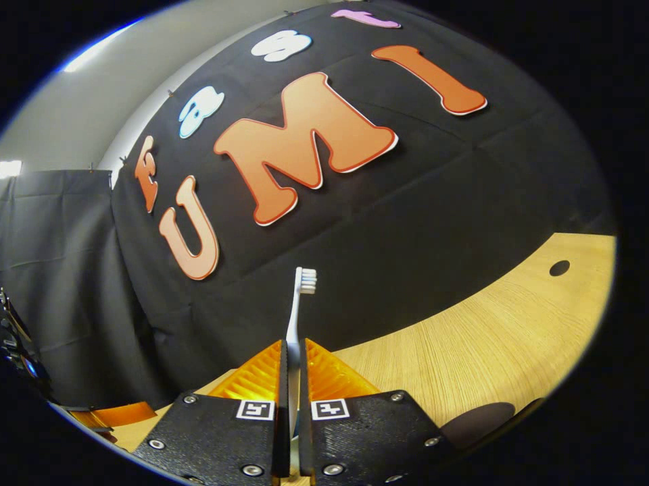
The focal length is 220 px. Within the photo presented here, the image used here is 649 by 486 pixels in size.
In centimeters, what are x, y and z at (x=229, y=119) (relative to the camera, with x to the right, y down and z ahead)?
(-25.3, -40.8, 48.3)

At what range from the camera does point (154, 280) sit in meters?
0.693

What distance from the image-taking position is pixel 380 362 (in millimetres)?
361

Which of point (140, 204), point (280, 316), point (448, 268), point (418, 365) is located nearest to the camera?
point (418, 365)

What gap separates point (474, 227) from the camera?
1.220 ft

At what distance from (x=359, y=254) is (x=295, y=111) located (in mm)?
401

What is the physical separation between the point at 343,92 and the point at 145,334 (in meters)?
1.235

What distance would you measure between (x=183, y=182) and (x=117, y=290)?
698mm

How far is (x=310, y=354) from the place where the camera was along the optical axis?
11.7 centimetres

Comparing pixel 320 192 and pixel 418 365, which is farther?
pixel 320 192

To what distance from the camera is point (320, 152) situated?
42.4 cm

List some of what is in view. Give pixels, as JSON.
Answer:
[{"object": "ceiling lamp", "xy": [7, 167]}]

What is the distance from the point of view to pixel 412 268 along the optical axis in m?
0.428

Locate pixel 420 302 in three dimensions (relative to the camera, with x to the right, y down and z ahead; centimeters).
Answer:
(22.0, 14.5, 43.6)

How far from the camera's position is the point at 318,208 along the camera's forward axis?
1.505 ft

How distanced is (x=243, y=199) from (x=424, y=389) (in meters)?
0.593

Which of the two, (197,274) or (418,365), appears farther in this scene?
(197,274)

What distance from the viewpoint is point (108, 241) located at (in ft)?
2.309
